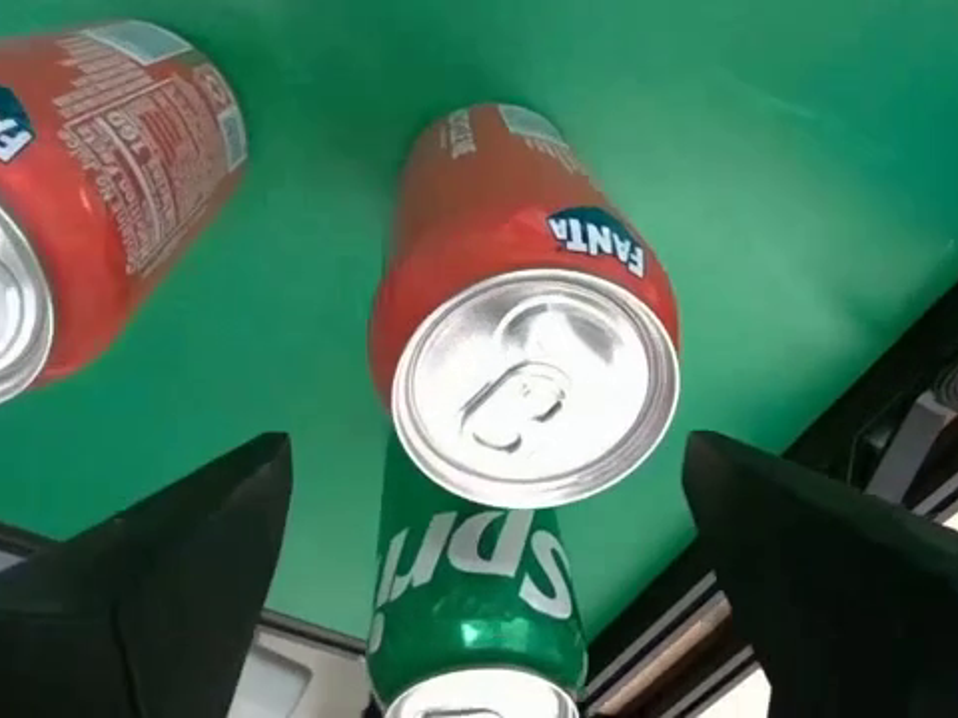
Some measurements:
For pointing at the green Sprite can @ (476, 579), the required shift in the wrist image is down.
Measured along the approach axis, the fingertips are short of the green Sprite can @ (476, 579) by five centimetres.
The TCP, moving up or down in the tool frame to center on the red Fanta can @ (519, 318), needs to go two centimetres up.
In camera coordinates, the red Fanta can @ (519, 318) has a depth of eleven centimetres.
